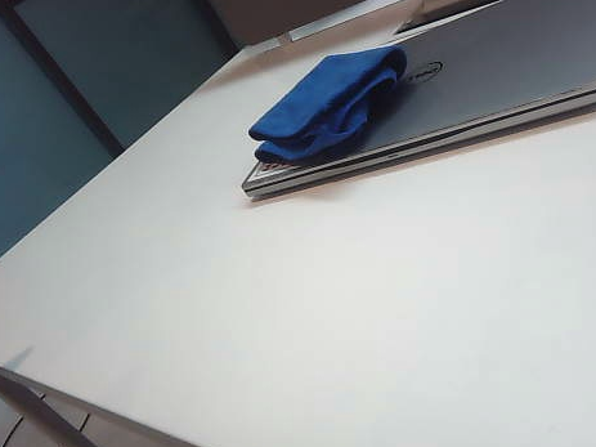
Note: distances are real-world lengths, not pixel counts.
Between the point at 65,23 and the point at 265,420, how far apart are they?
2950mm

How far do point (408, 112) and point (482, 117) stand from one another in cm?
8.4

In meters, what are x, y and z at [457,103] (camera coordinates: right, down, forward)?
(0.123, -0.092, 0.452)

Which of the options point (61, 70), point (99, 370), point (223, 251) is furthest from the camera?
point (61, 70)

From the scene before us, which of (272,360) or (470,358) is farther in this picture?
(272,360)

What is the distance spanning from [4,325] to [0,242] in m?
2.229

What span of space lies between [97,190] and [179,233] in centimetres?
39.4

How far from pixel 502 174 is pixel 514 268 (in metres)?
0.095

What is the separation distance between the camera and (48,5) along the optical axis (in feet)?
9.188

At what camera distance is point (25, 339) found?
0.591 meters

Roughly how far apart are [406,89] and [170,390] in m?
0.330

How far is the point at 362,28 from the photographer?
886 millimetres

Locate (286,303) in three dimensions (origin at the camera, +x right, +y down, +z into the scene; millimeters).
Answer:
(-8, 54, 390)

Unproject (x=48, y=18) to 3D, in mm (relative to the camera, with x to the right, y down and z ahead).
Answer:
(-1141, -934, 2800)

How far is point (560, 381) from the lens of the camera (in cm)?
23.4

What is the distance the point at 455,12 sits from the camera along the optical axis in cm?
72.4

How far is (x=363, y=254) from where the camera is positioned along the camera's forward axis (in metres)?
0.387

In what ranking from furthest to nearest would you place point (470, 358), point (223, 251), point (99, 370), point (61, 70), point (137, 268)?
point (61, 70), point (137, 268), point (223, 251), point (99, 370), point (470, 358)

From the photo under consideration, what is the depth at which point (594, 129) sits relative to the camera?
0.364 m

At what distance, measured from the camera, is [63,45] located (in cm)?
285.6

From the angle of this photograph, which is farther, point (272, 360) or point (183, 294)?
point (183, 294)

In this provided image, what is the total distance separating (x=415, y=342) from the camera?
297mm
